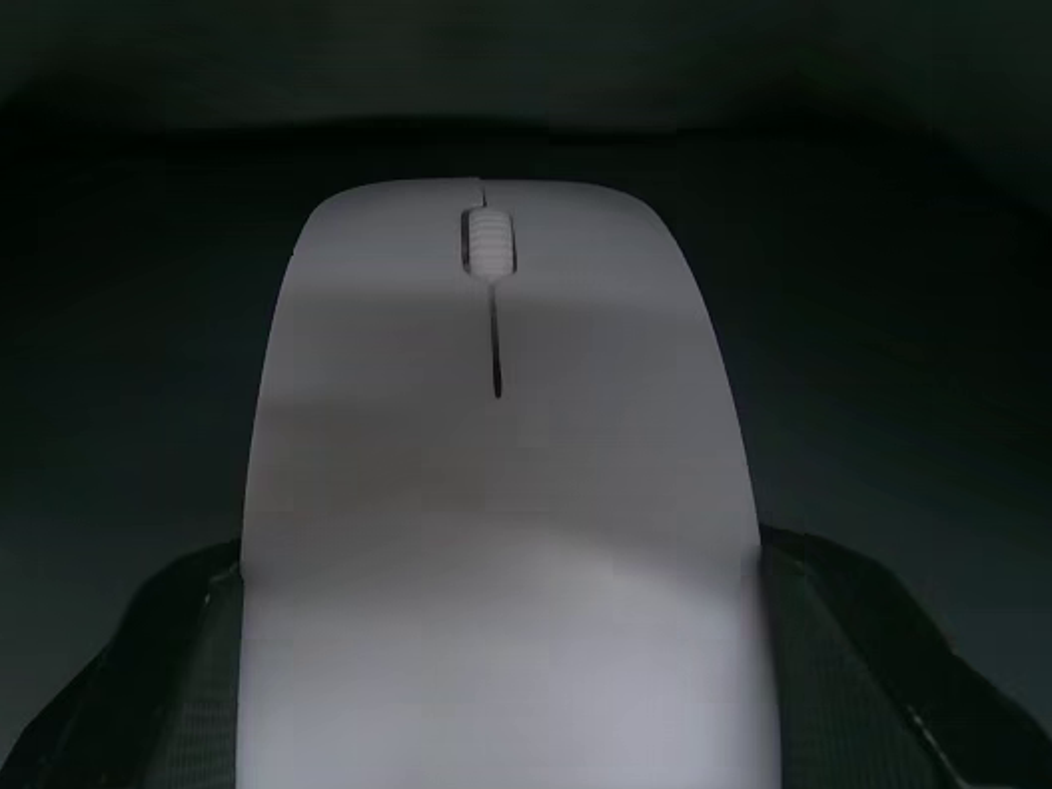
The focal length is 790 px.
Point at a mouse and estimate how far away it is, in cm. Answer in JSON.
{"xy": [508, 750], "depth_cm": 7.2}
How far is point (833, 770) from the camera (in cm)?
6.6
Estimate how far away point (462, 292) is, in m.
0.10
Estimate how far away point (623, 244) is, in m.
0.10
